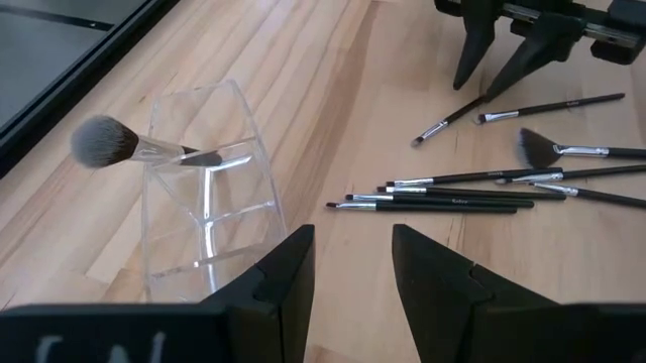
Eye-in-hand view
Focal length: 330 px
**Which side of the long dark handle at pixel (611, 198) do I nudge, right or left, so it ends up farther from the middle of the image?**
left

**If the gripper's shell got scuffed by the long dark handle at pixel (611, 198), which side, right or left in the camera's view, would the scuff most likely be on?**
right

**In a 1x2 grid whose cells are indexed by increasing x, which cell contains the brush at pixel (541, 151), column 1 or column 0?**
column 1

